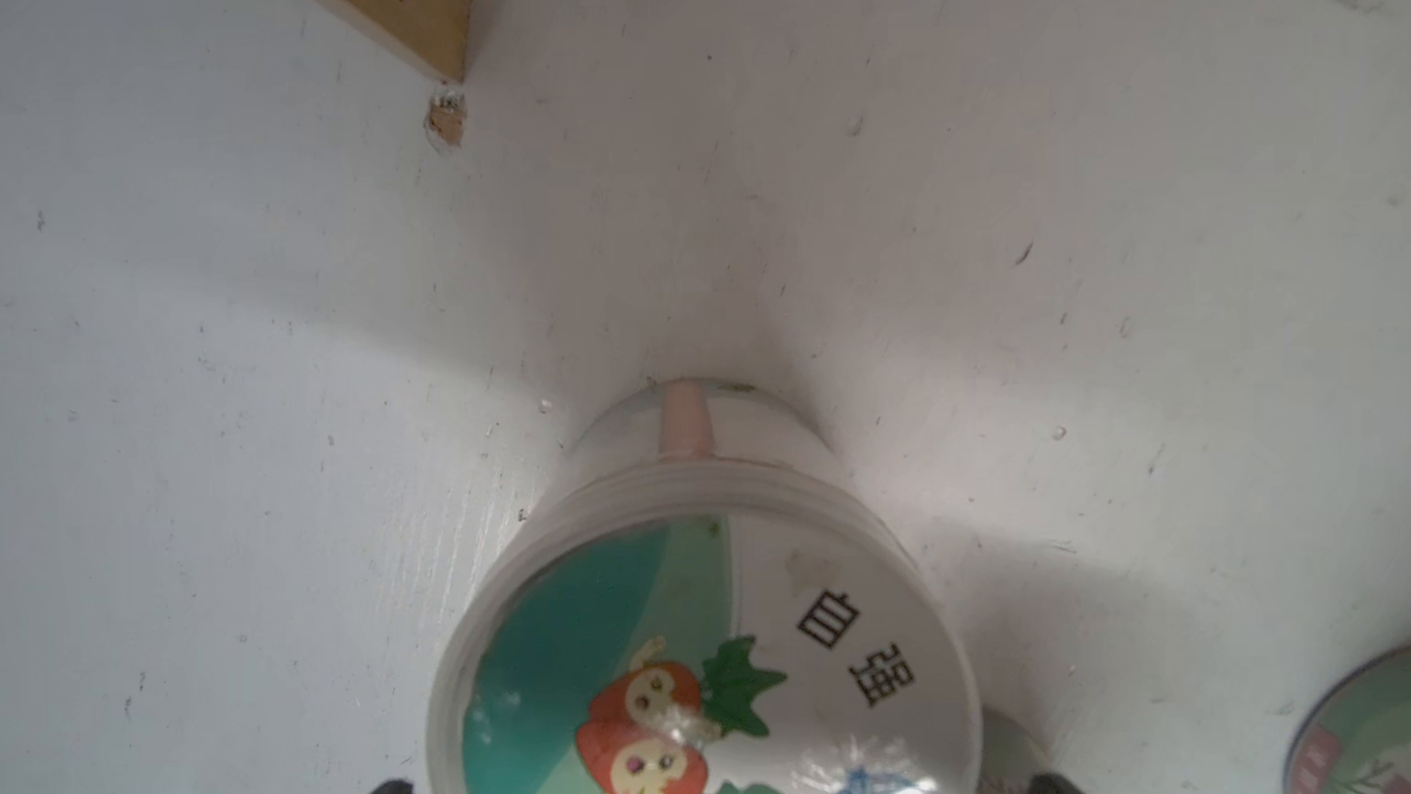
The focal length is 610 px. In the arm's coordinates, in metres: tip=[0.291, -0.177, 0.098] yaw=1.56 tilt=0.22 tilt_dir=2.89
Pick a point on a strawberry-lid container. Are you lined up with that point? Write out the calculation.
Strawberry-lid container: pixel (699, 707)
Spot straight below the gripper: (695, 792)
Error right in the image ≈ 0.001 m
Error up in the image ≈ 0.017 m
Image right, in the arm's axes = (cos(yaw), sin(yaw)) = (cos(1.56), sin(1.56)) = (0.011, 1.000)
Image up, in the arm's axes = (-sin(yaw), cos(yaw)) = (-1.000, 0.011)
Move = error right · image right + error up · image up = 0.001 · (0.011, 1.000) + 0.017 · (-1.000, 0.011) = (-0.017, 0.001) m
Goal = tip + move = (0.291, -0.177) + (-0.017, 0.001) = (0.274, -0.176) m
Distance to move = √((-0.017)² + 0.001²) = 0.017 m
Lined up (within 0.02 m)? 0.017 < 0.02, so yes
